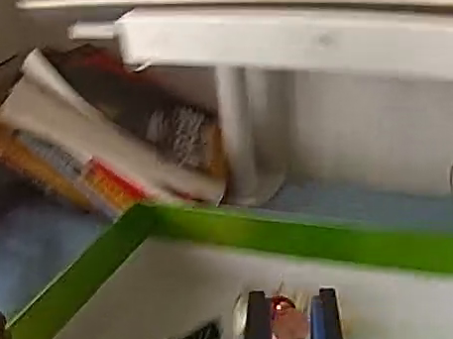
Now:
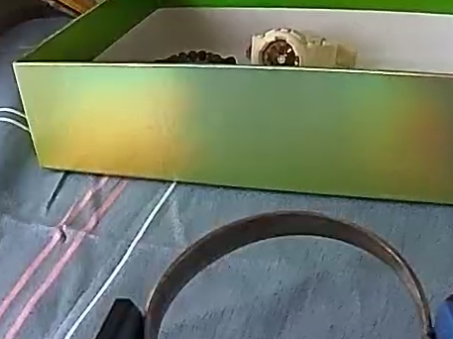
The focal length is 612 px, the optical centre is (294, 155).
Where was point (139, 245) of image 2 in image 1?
out of view
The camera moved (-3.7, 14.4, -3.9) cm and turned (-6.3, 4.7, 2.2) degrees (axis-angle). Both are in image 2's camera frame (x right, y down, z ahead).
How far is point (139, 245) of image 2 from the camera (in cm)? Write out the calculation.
In image 1: out of view, so can't triangulate
Estimated depth ≈ 29.6 cm
